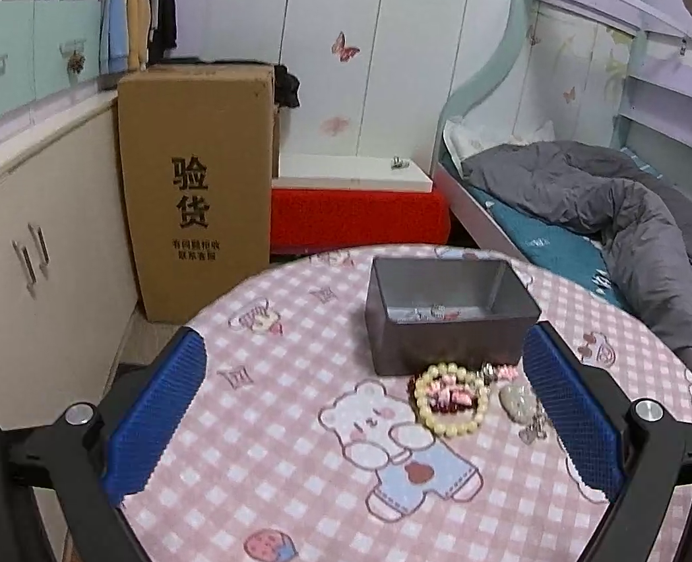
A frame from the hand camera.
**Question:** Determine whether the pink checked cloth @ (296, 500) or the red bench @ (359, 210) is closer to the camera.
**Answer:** The closer one is the pink checked cloth.

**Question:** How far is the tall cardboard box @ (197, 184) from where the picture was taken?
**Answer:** The tall cardboard box @ (197, 184) sits about 108.2 cm away.

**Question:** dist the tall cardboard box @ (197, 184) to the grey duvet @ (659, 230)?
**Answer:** approx 132.1 cm

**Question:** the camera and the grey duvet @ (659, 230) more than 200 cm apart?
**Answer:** no

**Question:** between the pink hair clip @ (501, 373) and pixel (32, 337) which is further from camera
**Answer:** Pixel (32, 337) is further away.

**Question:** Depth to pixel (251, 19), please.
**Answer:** Somewhere near 140.1 cm.

